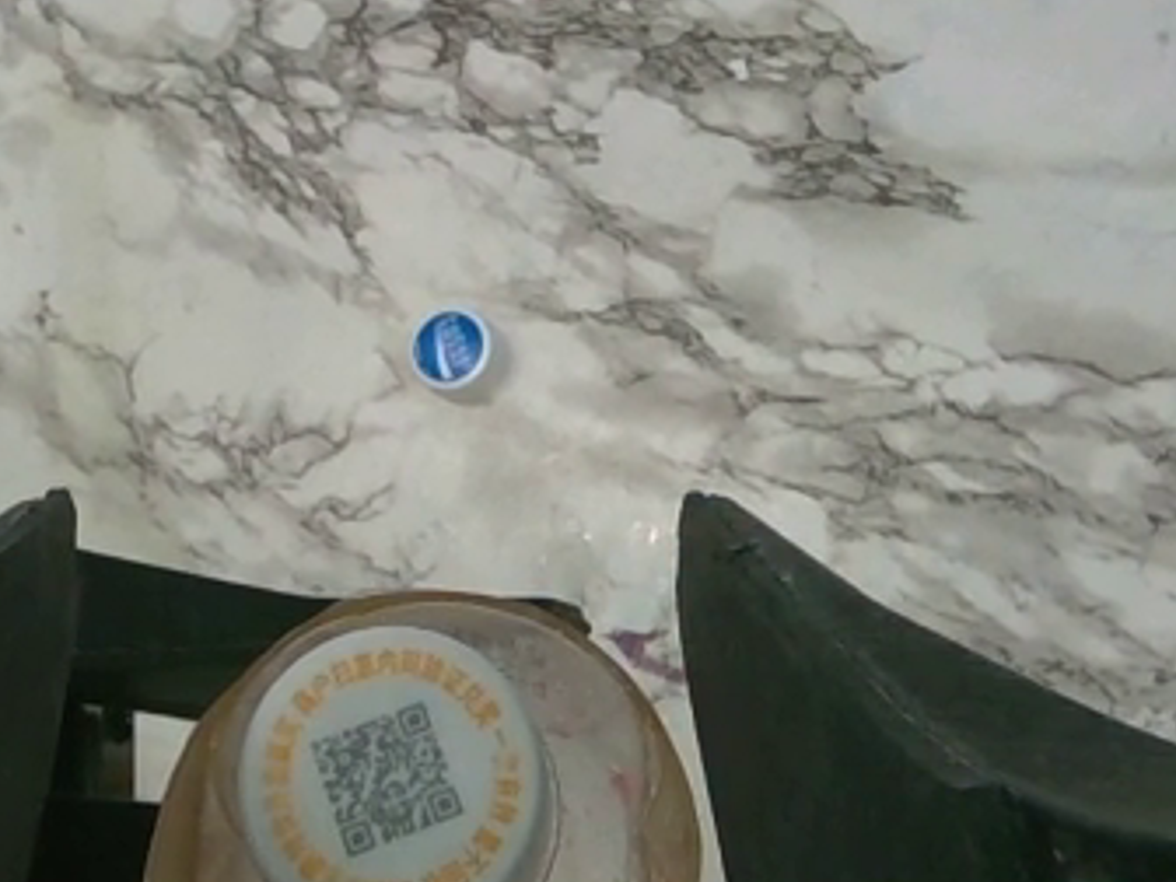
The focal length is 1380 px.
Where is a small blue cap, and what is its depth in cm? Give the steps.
Pixel: (456, 337)
Endpoints: (423, 378), (482, 318)
Apparent size = sqrt((482 - 423)^2 + (378 - 318)^2) = 84 px
Physical size: about 2.8 cm
Distance = focal length * physical size / apparent size = 1380 * 2.8 / 84 = 46.0 cm
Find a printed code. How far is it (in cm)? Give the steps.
Pixel: (386, 782)
Endpoints: (366, 723), (407, 835)
Apparent size = sqrt((407 - 366)^2 + (835 - 723)^2) = 119 px
Physical size: about 1.1 cm
Distance = focal length * physical size / apparent size = 1380 * 1.1 / 119 = 12.8 cm
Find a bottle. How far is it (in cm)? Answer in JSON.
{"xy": [425, 845], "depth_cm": 12.5}
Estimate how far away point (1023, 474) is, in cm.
40.8
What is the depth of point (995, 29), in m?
0.445
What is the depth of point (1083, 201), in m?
0.422
